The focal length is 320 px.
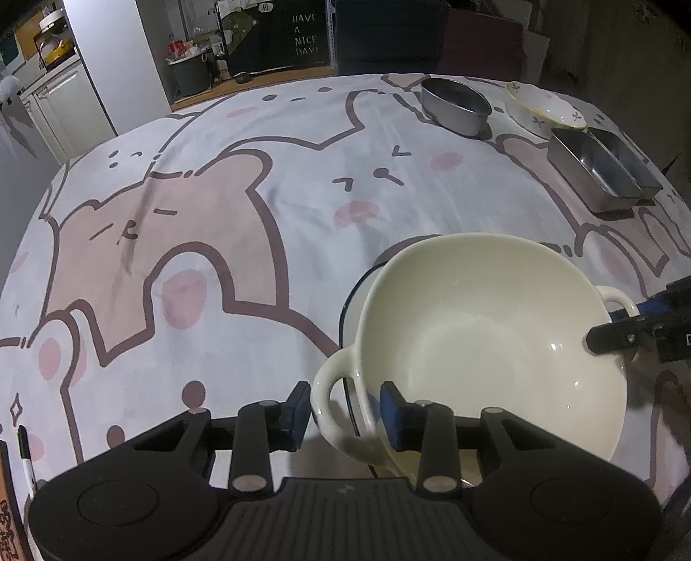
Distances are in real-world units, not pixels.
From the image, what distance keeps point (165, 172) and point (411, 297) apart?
354 millimetres

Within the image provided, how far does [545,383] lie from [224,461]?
0.220m

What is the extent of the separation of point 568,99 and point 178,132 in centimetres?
79.1

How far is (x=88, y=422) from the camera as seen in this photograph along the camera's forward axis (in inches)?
7.88

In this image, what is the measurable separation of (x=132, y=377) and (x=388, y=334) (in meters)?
0.206

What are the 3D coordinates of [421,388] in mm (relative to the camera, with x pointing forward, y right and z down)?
(188, 46, 44)

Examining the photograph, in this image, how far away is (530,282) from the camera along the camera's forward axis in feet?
0.627

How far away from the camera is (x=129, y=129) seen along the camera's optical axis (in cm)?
149.3

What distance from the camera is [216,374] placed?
0.221 meters

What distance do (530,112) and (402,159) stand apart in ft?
0.777

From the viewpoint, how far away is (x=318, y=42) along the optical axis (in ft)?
4.627

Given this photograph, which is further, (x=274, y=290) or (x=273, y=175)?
(x=273, y=175)

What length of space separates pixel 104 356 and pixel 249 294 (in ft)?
0.489

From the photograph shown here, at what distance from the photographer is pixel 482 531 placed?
0.045 m

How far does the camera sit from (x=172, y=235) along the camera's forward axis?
0.286 meters

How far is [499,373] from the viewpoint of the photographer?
19.1cm

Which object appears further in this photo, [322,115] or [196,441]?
[322,115]

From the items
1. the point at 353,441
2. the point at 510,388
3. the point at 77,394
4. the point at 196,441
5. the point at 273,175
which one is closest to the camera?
the point at 196,441

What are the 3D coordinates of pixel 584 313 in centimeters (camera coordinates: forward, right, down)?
(17.3, 16.1, -0.1)

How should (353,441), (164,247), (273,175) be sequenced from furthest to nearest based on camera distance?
(273,175), (164,247), (353,441)

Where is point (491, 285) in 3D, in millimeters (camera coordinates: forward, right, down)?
(198, 98, -20)

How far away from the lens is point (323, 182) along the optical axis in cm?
30.9

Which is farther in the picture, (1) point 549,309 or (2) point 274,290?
(2) point 274,290
